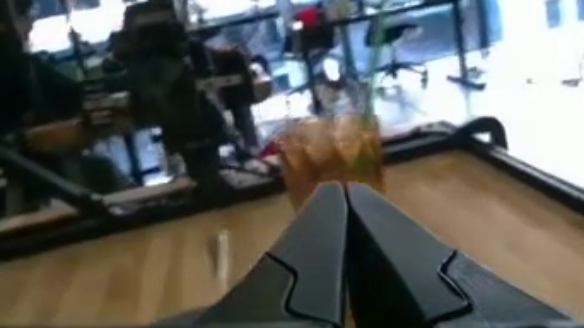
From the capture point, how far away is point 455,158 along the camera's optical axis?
2.569 feet

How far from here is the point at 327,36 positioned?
4579 mm

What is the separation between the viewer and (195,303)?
554 millimetres

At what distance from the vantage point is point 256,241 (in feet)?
2.154

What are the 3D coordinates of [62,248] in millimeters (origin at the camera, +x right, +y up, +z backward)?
(-305, -111, -753)

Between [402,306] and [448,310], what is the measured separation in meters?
0.010

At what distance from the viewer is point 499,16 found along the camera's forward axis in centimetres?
462.8

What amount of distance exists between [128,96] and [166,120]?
53 mm

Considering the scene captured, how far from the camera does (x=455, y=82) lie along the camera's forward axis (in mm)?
4656

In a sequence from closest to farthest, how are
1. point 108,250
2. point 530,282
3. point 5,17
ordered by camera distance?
point 530,282, point 108,250, point 5,17

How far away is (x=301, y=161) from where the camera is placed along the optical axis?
0.433m

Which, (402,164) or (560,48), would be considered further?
(560,48)

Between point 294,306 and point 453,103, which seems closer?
point 294,306

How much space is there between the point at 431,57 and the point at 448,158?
13.952ft

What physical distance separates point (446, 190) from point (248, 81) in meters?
0.278

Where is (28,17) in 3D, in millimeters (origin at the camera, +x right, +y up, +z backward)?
(-898, 498, -1867)

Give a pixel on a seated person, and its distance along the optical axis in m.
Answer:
(5, 86), 1.934 m

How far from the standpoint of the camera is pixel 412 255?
0.076 m
